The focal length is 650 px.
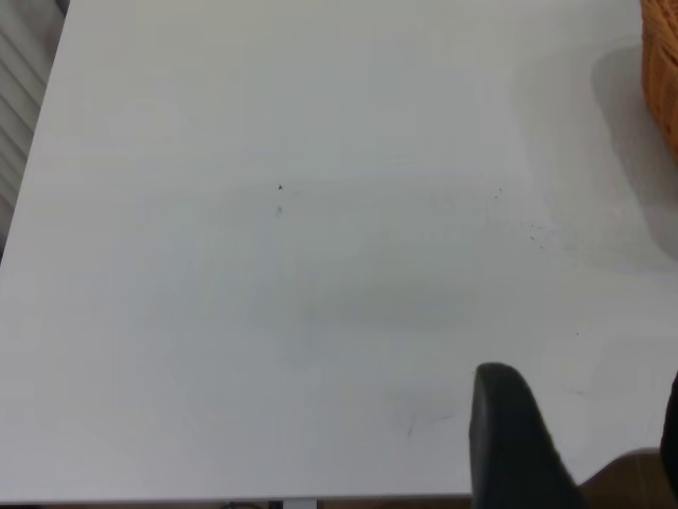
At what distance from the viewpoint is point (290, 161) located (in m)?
0.51

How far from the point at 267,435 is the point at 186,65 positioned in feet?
1.07

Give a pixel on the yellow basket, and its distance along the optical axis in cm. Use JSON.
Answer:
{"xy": [662, 86], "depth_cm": 45.1}

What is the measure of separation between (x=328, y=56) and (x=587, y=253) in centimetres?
26.9

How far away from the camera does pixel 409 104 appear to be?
0.53 metres

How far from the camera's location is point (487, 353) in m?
0.43

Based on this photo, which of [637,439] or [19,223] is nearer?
[637,439]

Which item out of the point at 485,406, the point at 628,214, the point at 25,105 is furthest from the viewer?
the point at 25,105

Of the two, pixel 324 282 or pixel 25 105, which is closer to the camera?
pixel 324 282

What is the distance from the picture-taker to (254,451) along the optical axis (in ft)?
1.36

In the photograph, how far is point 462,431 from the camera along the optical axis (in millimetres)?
411

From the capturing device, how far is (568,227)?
468 millimetres

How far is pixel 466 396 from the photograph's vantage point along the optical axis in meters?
0.42

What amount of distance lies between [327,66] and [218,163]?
5.04 inches

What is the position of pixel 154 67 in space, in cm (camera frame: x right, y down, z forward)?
(-16.6, -16.8, 56.4)

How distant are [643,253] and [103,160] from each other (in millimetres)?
414

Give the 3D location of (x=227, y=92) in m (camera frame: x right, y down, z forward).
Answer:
(-0.100, -0.142, 0.547)

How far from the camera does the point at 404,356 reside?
0.43 m
